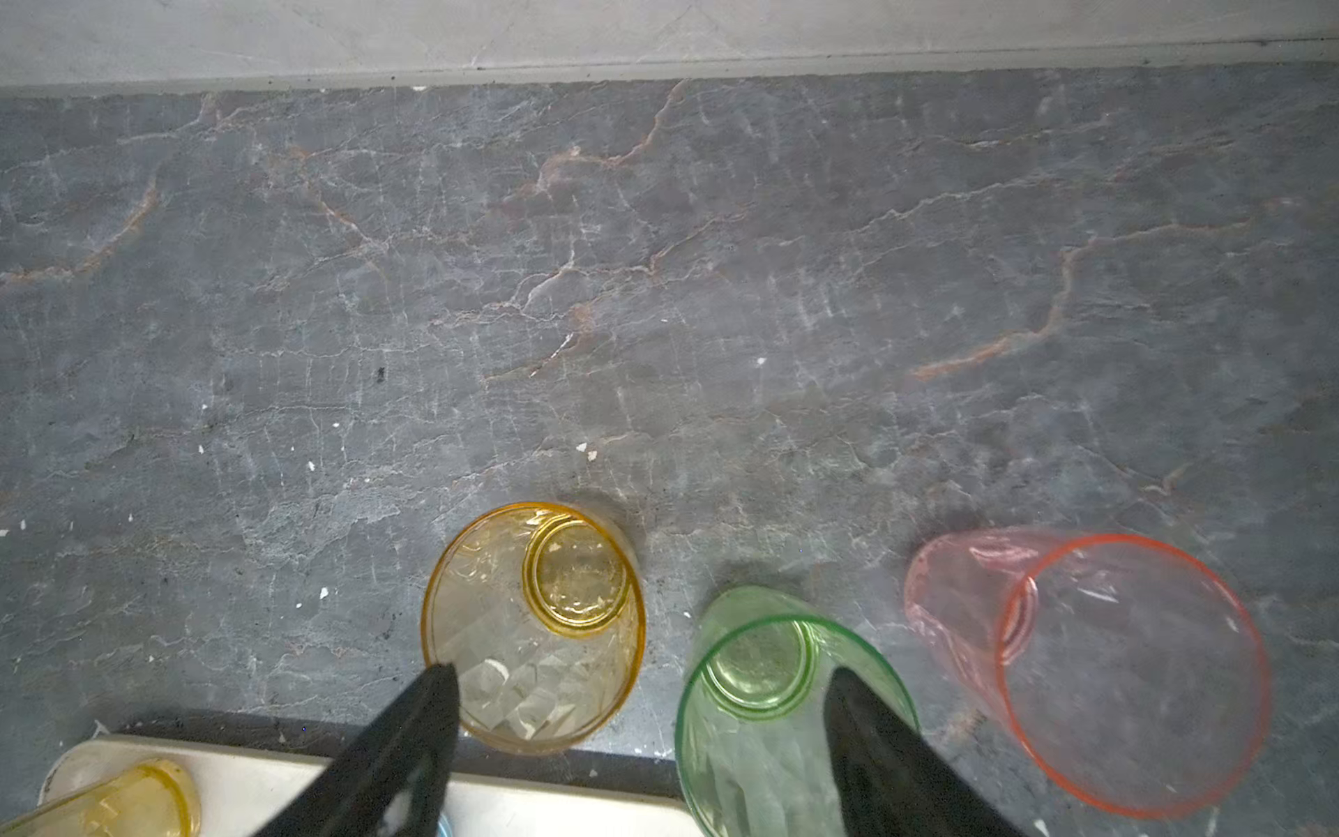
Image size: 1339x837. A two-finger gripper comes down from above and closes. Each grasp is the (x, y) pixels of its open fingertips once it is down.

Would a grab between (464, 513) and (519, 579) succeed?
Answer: Yes

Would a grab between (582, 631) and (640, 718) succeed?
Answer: Yes

